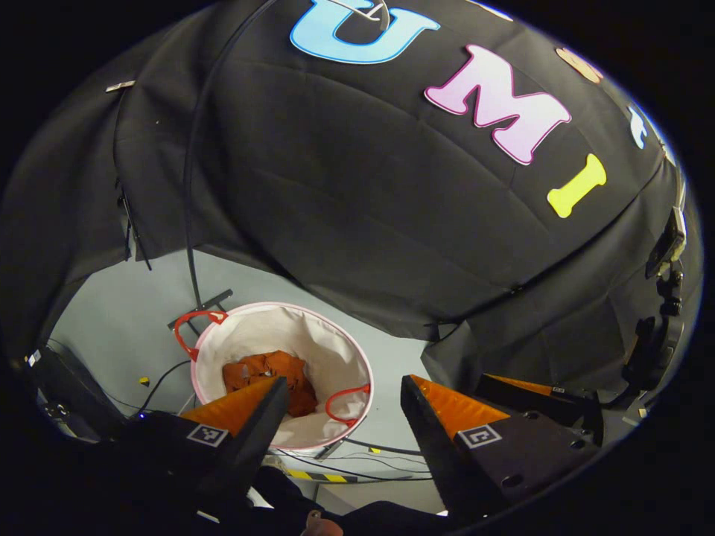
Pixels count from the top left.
**Question:** Check whether the distance from the camera to the point at 166,215 exceeds 40 cm.
**Answer:** Yes

**Question:** In this picture, how far from the camera is the point at 544,292? (in centimeters) Just the number.
**Answer:** 77.4

**Question:** I'd like to know the distance between the point at 296,383 and the point at 166,215. (in centimeters) Just the number.
**Answer:** 84.8

**Question:** Need to know the nearer one: the point at 296,383 or the point at 335,291.
**Answer:** point at 296,383

**Question:** Please determine how far apart the point at 544,292 and the point at 335,291 are. (in centimeters) Just the number.
**Answer:** 92.1

**Question:** Which of these two is further from the camera: the point at 522,189, the point at 532,295?
**Answer:** point at 532,295

**Question:** depth of the point at 369,145
(in centimeters) Just the number.
**Answer:** 52.9

